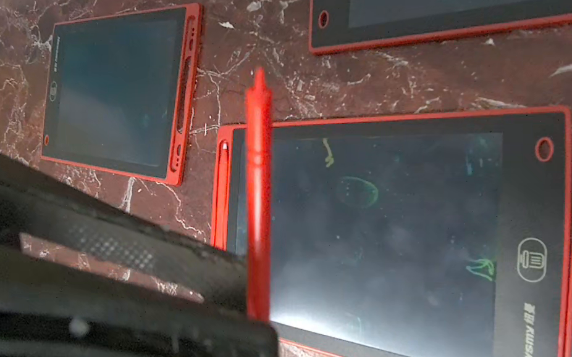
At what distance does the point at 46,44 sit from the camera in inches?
18.48

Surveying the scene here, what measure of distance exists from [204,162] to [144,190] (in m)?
0.075

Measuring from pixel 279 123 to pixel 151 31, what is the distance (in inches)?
6.49

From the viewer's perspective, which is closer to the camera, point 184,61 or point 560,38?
point 560,38

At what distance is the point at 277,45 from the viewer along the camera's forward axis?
308 millimetres

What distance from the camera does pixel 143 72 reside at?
0.376 m

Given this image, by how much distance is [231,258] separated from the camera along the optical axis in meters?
0.096

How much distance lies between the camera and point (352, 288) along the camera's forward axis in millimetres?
264

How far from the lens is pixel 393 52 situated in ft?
0.873

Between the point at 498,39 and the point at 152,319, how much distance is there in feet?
0.783

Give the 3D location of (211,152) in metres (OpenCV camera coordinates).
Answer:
(-0.062, -0.019, 0.334)

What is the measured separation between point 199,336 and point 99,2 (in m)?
0.443

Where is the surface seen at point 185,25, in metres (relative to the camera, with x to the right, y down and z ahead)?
(-0.087, -0.120, 0.351)

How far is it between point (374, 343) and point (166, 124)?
0.233m

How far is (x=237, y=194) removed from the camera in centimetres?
31.4

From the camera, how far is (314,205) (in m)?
0.282

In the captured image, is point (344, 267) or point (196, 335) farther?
point (344, 267)

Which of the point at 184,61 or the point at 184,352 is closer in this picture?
the point at 184,352

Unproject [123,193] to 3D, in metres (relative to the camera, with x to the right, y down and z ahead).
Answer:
(-0.156, 0.014, 0.386)

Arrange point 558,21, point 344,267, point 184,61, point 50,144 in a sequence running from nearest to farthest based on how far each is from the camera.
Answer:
point 558,21 < point 344,267 < point 184,61 < point 50,144

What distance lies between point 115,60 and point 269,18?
174 mm

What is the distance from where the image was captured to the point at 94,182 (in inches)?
16.11

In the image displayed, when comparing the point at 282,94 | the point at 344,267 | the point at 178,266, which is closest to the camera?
the point at 178,266
